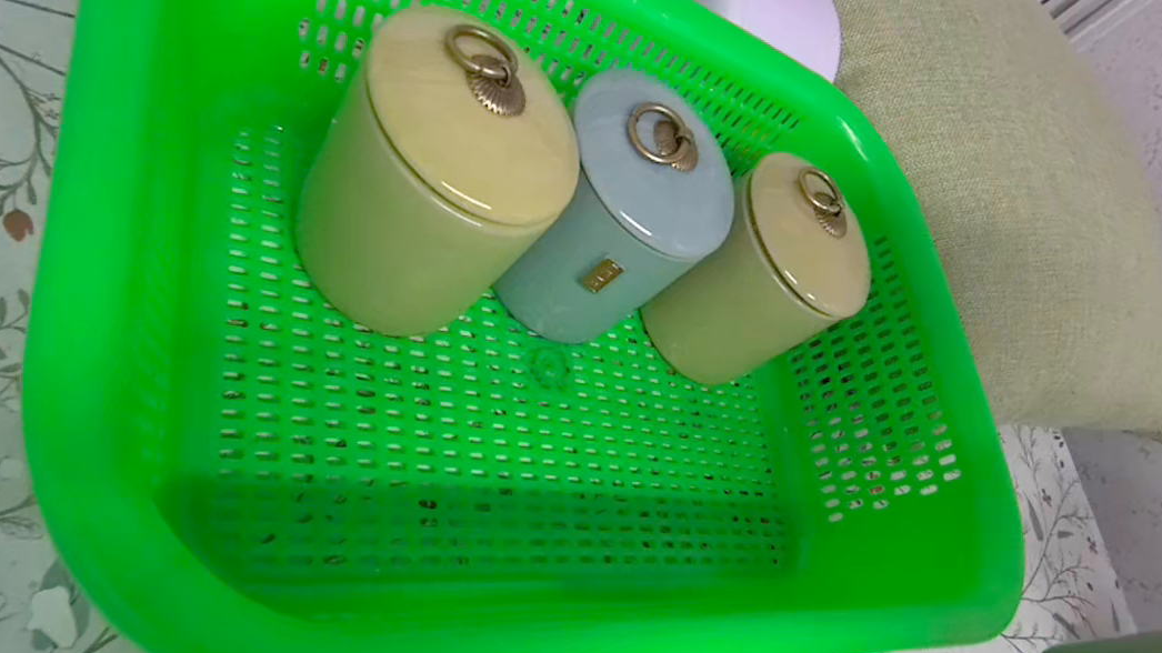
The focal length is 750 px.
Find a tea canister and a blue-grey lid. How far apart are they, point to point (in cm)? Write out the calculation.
Tea canister: pixel (440, 179), depth ≈ 22.7 cm
Blue-grey lid: pixel (662, 202), depth ≈ 28.0 cm
Gap across the image ≈ 7.3 cm
Depth gap = 28.0 − 22.7 = 5.3 cm
Total distance = √(gap across the image² + depth gap²) = √(7.3² + 5.3²) = 9.0 cm
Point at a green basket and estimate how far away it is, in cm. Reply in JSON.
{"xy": [351, 516], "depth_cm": 26.3}
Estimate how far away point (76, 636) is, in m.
0.210
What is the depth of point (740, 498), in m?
0.382
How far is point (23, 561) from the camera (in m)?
0.209
